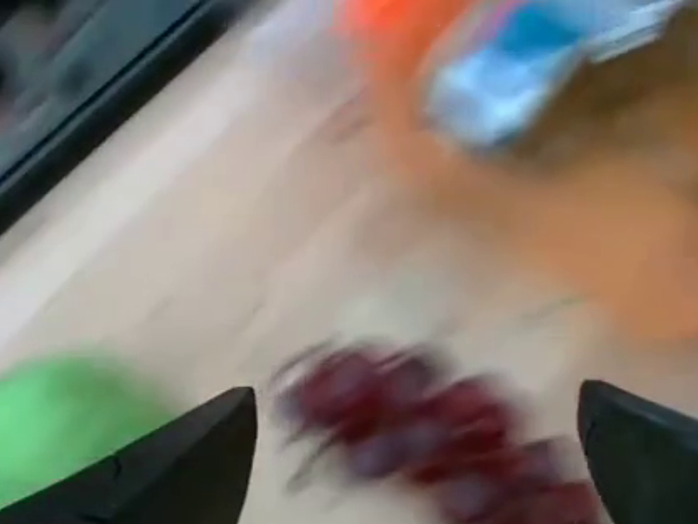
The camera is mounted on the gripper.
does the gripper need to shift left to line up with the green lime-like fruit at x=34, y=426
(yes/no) Yes.
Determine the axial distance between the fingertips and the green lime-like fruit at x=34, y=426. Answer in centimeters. The green lime-like fruit at x=34, y=426: 7.3 cm.
